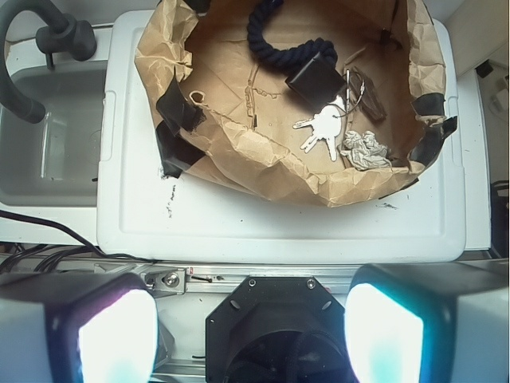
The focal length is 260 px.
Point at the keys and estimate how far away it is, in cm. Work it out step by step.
Position in the image: (323, 131)
Endpoints: (296, 122), (340, 129)
Size in pixels = √((340 - 296)² + (129 - 122)²) = 45 px
Physical size ≈ 5.0 cm
Depth = focal length · physical size / size in pixels = 260 · 5.0 / 45 = 28.9 cm
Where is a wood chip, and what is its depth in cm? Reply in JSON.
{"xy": [368, 95], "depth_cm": 28.8}
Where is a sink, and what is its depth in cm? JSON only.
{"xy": [49, 136], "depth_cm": 30.3}
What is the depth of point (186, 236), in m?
0.288
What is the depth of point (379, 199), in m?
0.290
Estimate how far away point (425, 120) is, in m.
0.195
